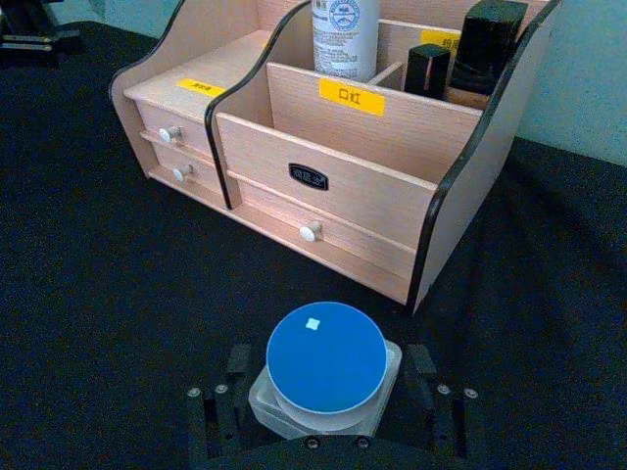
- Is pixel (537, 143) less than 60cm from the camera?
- yep
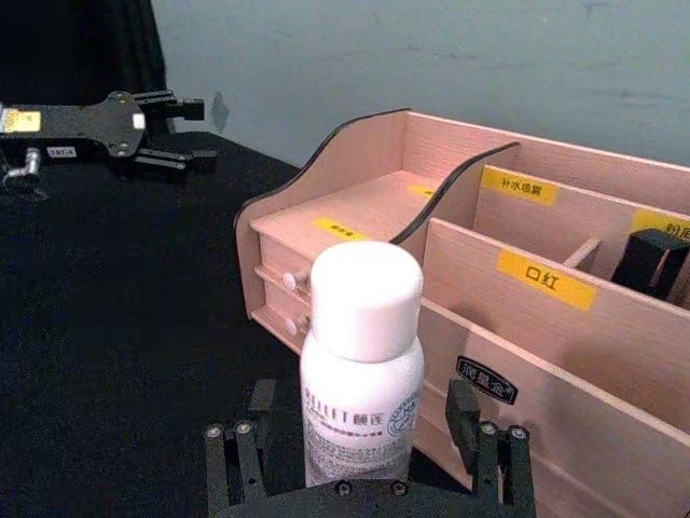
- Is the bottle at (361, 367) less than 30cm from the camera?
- yep
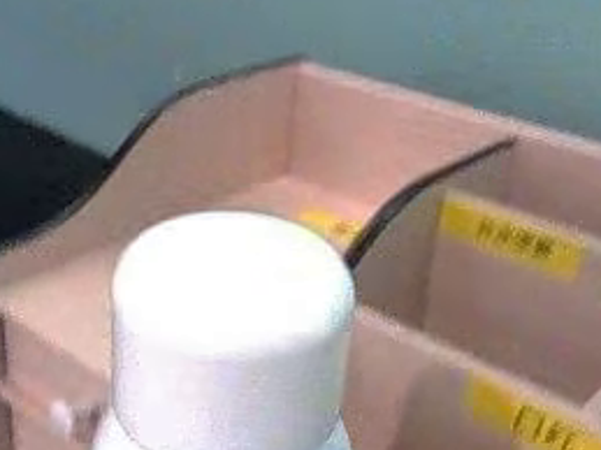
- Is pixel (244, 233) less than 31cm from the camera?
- yep
